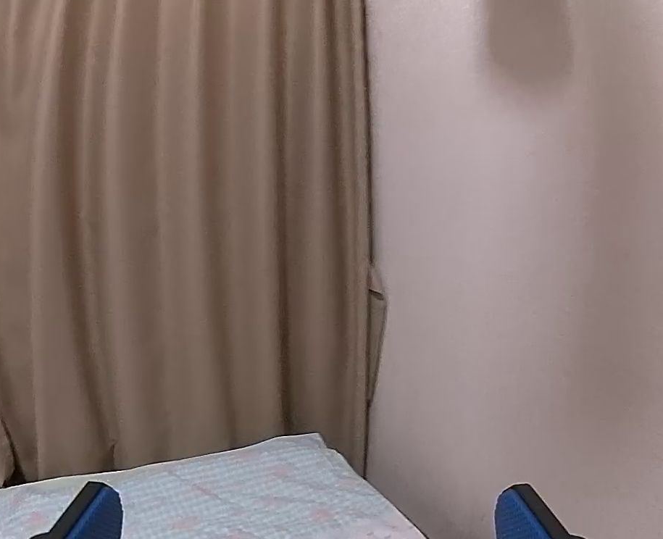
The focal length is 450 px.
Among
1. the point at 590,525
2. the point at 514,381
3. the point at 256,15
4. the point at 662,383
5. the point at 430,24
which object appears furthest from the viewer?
the point at 256,15

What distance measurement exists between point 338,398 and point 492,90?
0.90 metres

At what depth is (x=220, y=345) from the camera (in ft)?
3.52

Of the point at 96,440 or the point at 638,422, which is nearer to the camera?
the point at 638,422

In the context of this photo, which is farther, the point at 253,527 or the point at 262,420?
the point at 262,420

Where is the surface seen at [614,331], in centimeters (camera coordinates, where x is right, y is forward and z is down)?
(41.4, 55.0, 6.8)

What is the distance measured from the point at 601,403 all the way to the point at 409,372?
0.52 meters

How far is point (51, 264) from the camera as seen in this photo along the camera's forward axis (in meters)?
0.88

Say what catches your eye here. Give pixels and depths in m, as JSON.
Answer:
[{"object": "white wall", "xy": [630, 227], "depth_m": 0.516}]

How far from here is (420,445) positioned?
991 millimetres

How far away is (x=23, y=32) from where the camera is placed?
0.81 m

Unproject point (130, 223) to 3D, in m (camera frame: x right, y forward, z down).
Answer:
(-0.460, 0.961, -0.123)

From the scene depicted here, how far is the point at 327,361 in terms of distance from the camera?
119.6 cm

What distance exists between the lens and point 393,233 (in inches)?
41.54

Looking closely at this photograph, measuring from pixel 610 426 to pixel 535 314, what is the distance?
224 mm

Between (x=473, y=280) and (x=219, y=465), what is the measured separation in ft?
2.29

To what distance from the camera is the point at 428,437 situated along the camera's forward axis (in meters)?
0.97

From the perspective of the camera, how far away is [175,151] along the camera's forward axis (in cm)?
97.2
